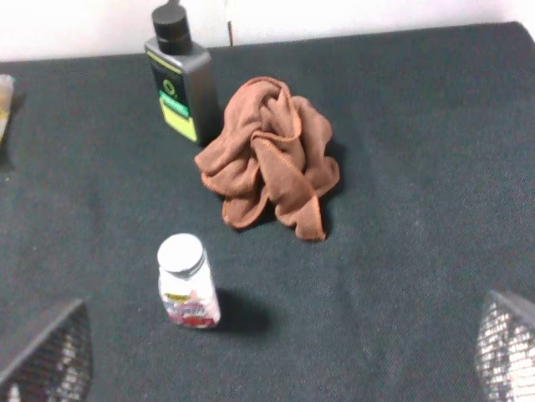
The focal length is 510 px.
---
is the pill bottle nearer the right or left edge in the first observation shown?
Left
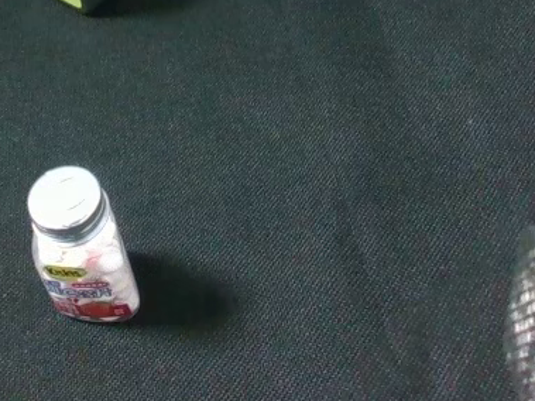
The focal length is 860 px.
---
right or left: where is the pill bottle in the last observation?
Left
